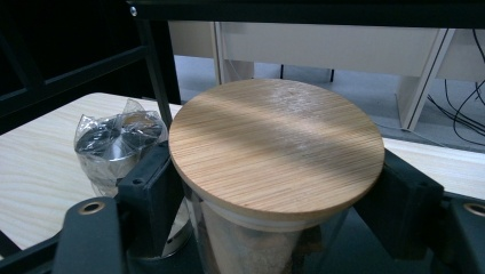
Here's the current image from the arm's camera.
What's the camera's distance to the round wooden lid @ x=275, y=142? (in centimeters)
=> Approximately 6.5 cm.
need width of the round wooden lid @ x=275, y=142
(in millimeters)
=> Approximately 55 mm.
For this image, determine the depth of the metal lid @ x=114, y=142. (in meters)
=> Approximately 0.150 m.
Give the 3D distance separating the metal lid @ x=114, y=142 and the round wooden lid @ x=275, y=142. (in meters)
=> Approximately 0.120 m.
